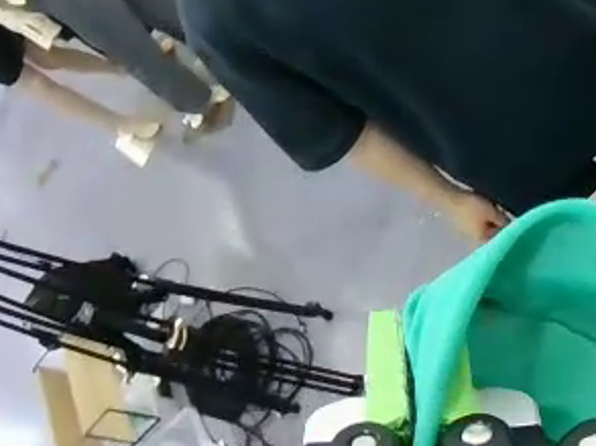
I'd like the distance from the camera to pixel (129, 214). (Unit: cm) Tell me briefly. Pixel (129, 214) sits 301.3 cm from the camera.
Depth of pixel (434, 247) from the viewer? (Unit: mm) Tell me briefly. Pixel (434, 247) has a depth from the camera of 1991 mm.
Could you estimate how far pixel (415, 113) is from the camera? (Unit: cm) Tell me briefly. Measured from the camera, pixel (415, 113) is 88.7 cm away.
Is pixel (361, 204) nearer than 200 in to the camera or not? yes
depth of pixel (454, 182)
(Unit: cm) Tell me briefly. The estimated depth of pixel (454, 182) from the camera is 105.7 cm.
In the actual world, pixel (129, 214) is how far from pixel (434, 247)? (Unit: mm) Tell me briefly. The distance of pixel (129, 214) from pixel (434, 247) is about 1484 mm.
